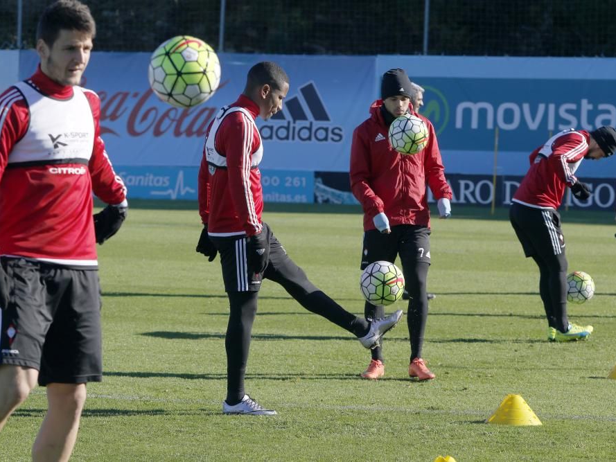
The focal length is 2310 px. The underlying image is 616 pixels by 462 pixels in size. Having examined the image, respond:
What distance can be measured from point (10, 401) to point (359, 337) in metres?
5.32

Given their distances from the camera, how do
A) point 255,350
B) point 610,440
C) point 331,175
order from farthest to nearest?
point 331,175
point 255,350
point 610,440

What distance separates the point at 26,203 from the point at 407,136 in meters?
6.37

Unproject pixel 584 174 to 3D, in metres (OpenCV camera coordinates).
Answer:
(6.43, -1.30, 53.74)

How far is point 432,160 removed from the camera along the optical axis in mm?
15800

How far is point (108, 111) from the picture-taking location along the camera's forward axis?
6014 centimetres

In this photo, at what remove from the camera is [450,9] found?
60638 millimetres

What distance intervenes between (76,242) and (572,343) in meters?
9.99

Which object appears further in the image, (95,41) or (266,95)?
(95,41)

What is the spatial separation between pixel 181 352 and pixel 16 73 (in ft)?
144

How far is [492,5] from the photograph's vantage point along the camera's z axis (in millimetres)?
61080

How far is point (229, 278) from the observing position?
41.4 ft

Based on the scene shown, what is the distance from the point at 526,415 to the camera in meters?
12.2

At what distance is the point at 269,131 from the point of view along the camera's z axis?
58.0 metres

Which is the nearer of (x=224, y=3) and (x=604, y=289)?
(x=604, y=289)

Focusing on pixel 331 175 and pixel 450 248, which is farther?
pixel 331 175

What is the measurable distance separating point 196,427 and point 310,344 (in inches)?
240

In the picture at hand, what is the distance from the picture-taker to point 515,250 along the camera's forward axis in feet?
118

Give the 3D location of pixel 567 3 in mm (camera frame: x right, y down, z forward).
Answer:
(7018, -6139, 62431)

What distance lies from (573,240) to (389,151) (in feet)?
79.5

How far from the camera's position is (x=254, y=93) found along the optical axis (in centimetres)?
1260

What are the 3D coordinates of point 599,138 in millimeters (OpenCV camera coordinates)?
(2316, -732, 18352)

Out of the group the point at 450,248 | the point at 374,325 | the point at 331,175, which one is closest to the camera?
the point at 374,325
